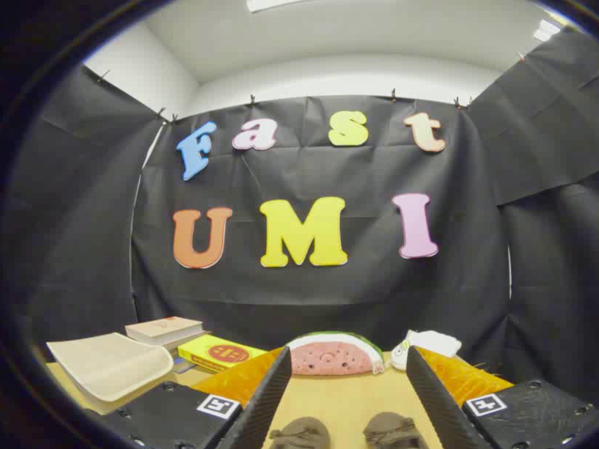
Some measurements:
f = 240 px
What's the distance between the wooden table at x=349, y=404 and the yellow box at x=221, y=351 (cm)?
~41.1 centimetres.

Give me the range from the camera to the wooden table at x=349, y=404. Measure in cm.
~36.3 centimetres.

So how far is the spot at x=553, y=223 from the watermelon-slice plush at x=335, y=353 (cm)?
~93.0 centimetres.

